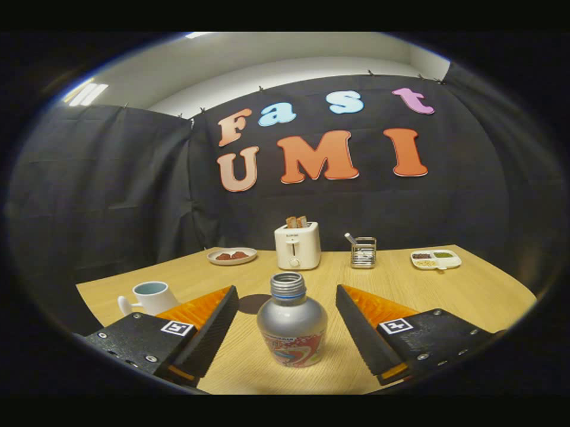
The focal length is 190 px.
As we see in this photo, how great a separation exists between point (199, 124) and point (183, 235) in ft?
2.806

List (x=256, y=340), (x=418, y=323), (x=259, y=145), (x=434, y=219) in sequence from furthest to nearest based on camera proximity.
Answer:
(x=259, y=145) > (x=434, y=219) > (x=256, y=340) > (x=418, y=323)

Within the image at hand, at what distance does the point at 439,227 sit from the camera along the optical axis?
70.1 cm

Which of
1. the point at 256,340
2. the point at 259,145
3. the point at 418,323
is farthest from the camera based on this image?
the point at 259,145

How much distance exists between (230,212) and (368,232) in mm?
747

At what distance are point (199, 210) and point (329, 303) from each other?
3.246 ft

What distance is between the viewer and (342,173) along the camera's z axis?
2.792 ft

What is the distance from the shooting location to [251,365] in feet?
0.564

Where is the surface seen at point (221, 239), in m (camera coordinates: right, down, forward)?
(-0.387, 0.182, 1.123)

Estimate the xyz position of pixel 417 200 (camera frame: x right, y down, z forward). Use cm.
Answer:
(60.3, -7.4, 73.5)

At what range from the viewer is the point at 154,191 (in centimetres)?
89.4

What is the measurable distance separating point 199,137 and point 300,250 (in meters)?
1.058

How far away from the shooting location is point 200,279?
0.513 meters

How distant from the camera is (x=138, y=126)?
31.25 inches

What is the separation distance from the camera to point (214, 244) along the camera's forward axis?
110.3cm

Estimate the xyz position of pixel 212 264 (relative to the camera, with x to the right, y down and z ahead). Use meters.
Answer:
(-0.277, 0.220, 0.679)

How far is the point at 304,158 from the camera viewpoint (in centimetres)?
90.6

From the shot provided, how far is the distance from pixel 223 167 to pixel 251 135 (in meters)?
0.269

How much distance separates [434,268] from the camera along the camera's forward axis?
0.407m

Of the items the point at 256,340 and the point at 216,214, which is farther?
the point at 216,214

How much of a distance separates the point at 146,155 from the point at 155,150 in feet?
0.241

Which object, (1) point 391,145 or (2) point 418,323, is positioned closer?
(2) point 418,323

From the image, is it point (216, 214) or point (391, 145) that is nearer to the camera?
point (391, 145)
